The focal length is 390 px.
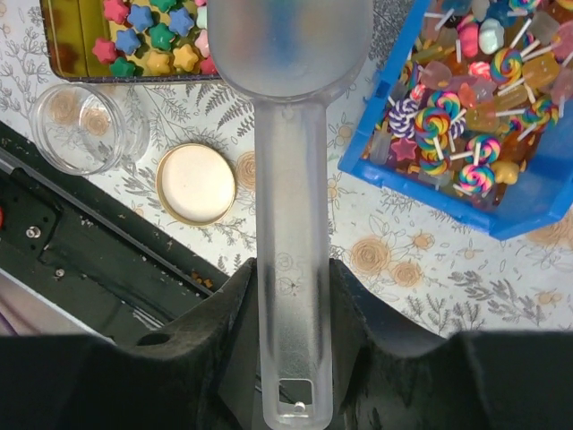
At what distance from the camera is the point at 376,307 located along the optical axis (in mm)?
93

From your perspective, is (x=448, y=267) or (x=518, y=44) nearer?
(x=518, y=44)

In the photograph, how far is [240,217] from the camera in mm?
410

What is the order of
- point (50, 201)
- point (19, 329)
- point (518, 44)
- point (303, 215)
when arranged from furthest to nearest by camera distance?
point (19, 329) > point (50, 201) > point (518, 44) > point (303, 215)

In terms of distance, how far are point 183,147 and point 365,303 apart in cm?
34.0

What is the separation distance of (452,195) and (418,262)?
3.61 inches

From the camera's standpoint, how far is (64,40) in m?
0.352

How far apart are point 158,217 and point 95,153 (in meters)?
0.095

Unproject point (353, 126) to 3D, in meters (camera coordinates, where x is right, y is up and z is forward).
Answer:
(0.064, 0.084, 0.369)

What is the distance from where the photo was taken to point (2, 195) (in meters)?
0.440

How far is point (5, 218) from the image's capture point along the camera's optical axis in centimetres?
44.6

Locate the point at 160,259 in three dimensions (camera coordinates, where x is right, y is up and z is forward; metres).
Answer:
(-0.146, -0.052, 0.455)

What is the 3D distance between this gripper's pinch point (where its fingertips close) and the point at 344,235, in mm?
254

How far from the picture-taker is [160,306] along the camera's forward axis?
0.451 metres

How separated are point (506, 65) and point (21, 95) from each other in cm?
46.6

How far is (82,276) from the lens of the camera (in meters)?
0.453

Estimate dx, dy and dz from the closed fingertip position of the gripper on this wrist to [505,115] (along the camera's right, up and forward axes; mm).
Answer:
(164, 96, 141)

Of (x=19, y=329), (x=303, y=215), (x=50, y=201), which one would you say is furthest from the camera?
(x=19, y=329)

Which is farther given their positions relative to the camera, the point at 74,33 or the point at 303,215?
the point at 74,33

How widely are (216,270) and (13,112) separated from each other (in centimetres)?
27.7

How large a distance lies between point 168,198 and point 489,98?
1.034ft

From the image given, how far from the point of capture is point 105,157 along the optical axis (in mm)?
418

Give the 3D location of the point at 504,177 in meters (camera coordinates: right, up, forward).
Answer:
(0.177, 0.030, 0.307)

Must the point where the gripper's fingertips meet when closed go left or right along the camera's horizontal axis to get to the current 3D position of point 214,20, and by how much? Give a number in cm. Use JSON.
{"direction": "left", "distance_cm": 2.9}

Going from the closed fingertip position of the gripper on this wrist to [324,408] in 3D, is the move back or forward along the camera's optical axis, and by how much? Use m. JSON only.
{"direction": "back", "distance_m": 0.028}

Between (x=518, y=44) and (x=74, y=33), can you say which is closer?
(x=518, y=44)

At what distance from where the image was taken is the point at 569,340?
0.032 m
